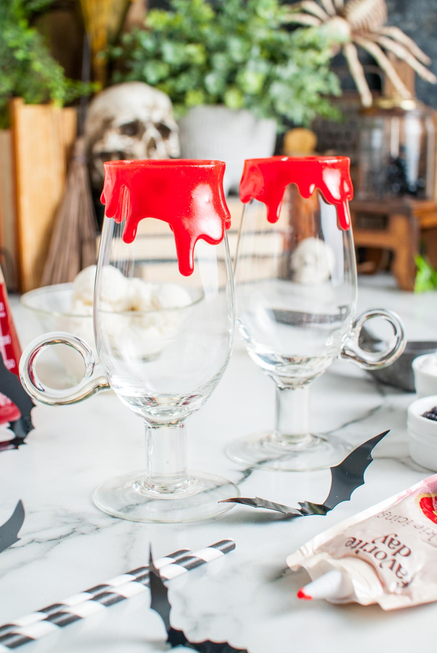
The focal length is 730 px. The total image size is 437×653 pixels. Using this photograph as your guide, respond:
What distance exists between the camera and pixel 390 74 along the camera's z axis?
4.62ft

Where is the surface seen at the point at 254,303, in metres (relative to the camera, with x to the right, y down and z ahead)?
(0.03, -0.02, 0.54)

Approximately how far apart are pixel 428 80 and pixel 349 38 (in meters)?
0.18

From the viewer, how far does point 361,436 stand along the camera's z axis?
608 mm

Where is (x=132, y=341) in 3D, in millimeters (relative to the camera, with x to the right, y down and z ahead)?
(-51, 9, 429)

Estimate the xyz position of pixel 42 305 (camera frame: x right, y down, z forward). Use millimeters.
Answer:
(-190, -23, 786)

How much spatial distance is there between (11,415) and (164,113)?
78cm

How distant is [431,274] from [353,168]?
0.98 ft

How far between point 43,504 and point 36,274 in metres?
0.85

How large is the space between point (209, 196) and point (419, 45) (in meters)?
1.23

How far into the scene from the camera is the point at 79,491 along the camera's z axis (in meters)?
0.50

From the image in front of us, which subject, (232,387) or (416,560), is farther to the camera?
(232,387)

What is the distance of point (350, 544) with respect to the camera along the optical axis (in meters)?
0.37

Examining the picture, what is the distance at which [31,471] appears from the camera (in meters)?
0.53

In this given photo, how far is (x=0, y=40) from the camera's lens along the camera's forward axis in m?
1.26

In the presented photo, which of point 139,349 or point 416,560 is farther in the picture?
point 139,349

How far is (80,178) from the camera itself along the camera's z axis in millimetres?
1244

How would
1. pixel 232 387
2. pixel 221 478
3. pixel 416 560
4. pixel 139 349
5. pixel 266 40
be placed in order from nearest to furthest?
1. pixel 416 560
2. pixel 139 349
3. pixel 221 478
4. pixel 232 387
5. pixel 266 40

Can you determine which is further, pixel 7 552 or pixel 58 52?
pixel 58 52

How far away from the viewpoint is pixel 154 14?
4.27ft

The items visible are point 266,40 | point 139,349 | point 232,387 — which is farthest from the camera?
point 266,40

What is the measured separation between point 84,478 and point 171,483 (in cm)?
8

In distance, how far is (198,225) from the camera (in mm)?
406
